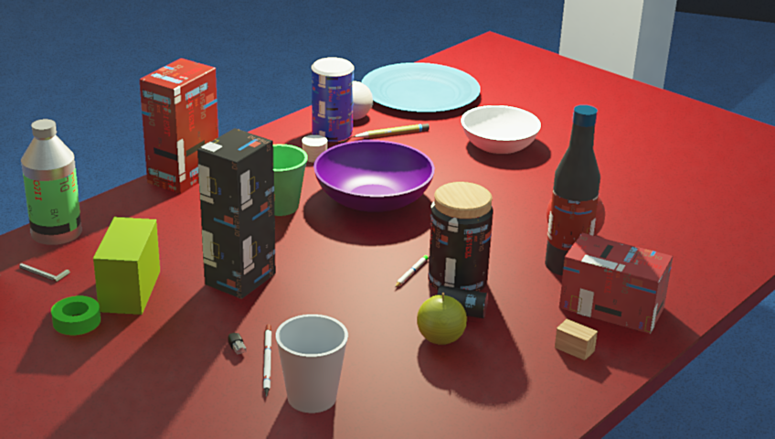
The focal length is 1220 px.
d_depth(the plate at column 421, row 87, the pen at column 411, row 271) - 53 centimeters
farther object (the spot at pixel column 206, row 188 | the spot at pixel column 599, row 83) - the spot at pixel column 599, row 83
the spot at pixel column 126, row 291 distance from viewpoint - 151 centimeters
